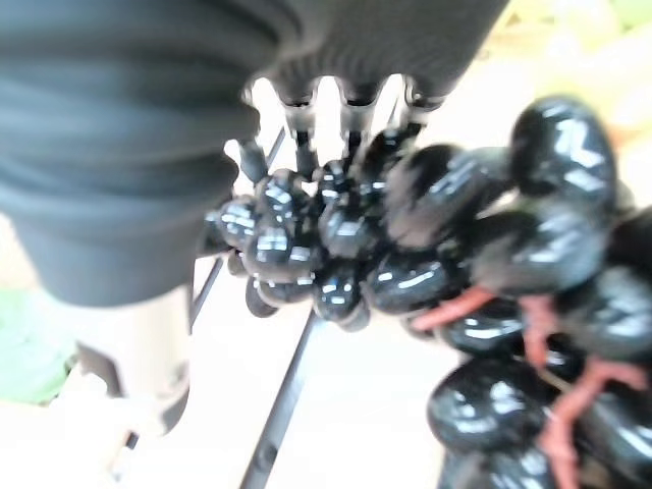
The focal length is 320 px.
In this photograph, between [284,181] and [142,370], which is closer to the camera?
[142,370]

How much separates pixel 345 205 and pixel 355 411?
0.274 feet

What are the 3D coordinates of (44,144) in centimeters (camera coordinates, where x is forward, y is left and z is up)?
(3.7, 3.1, 1.3)

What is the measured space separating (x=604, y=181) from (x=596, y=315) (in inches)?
1.02

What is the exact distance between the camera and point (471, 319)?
8.0cm

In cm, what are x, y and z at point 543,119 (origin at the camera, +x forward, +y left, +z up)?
(6.7, -4.9, 2.9)

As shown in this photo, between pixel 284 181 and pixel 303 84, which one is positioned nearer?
pixel 303 84

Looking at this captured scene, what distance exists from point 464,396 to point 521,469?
0.058 feet

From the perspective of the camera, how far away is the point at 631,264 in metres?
0.061

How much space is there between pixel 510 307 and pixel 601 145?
0.037 m

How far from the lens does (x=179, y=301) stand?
60mm

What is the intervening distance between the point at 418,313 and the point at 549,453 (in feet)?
0.131

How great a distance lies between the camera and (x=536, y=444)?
0.233 feet

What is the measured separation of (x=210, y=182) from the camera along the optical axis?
0.164 ft

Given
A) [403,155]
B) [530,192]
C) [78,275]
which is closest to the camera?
[78,275]

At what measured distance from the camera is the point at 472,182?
73mm

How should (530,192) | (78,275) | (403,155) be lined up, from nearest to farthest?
1. (78,275)
2. (530,192)
3. (403,155)

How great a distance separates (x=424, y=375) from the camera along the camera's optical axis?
12.6 cm

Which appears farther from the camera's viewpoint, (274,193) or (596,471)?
(274,193)

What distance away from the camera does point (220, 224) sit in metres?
0.114

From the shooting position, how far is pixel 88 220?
42 mm

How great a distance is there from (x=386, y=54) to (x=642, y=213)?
0.195 ft

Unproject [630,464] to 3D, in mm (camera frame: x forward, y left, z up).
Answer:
(59, -60, -38)
